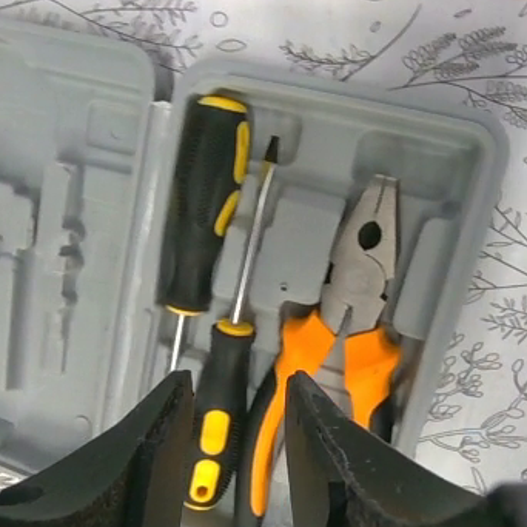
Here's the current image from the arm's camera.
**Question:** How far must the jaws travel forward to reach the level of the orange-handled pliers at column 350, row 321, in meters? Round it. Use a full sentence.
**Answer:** The gripper's remaining advance to be level with the orange-handled pliers at column 350, row 321 is 0.06 m.

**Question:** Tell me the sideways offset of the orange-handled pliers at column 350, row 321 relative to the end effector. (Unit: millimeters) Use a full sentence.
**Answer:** The left/right gap between the gripper fingers and the orange-handled pliers at column 350, row 321 measures 42 mm to the right.

